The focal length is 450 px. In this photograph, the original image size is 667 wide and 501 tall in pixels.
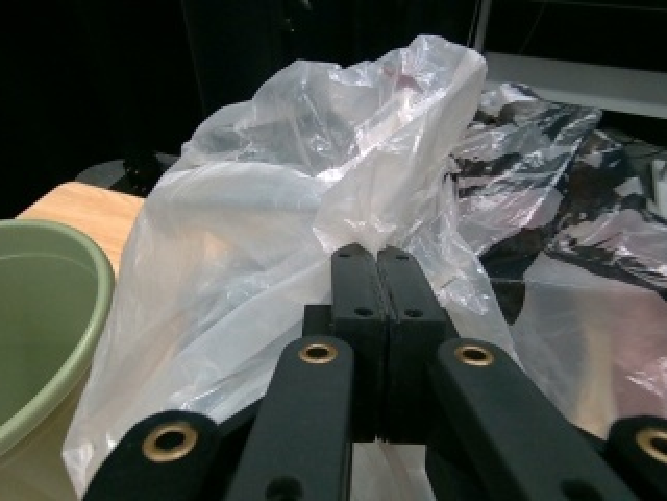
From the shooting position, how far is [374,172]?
0.464 feet

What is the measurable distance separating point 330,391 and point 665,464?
0.041 meters

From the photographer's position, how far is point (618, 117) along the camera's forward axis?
185.7 cm

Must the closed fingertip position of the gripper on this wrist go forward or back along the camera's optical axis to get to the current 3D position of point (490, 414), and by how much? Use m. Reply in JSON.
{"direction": "back", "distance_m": 0.054}

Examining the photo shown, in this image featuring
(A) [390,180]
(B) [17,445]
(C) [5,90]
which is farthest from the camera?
(C) [5,90]

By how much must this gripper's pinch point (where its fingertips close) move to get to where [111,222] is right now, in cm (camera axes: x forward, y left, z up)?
(54.1, 33.1, 5.0)

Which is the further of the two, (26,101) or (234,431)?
(26,101)

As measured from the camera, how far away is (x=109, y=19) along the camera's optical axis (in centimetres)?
136.8

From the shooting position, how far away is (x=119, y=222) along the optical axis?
2.142ft

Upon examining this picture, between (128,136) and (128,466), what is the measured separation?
5.754ft

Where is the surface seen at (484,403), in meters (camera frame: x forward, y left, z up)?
(0.060, -0.020, -0.020)

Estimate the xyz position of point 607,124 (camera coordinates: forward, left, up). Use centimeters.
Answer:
(189.5, -114.8, 52.9)

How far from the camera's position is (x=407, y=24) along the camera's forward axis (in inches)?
73.01

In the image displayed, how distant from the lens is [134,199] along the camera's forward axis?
692 mm

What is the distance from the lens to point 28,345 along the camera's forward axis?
403mm

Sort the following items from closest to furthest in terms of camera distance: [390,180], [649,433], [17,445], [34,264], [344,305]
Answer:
[649,433] → [344,305] → [390,180] → [17,445] → [34,264]

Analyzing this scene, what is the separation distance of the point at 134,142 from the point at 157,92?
0.645 feet

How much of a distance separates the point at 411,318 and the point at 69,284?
0.368 m

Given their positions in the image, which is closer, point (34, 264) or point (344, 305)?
point (344, 305)

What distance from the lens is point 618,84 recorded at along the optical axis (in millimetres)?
1591

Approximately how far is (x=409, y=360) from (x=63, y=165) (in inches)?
69.57

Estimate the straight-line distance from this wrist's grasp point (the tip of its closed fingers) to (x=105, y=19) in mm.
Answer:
1593

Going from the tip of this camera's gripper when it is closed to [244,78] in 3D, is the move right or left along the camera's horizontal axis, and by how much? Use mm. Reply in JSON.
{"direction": "left", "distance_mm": 306}

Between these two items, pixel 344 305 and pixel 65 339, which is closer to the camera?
pixel 344 305

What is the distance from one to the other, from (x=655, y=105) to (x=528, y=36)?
1.671ft

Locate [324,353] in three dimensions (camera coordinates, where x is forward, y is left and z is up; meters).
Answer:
(0.073, 0.002, -0.017)

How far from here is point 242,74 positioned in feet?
4.951
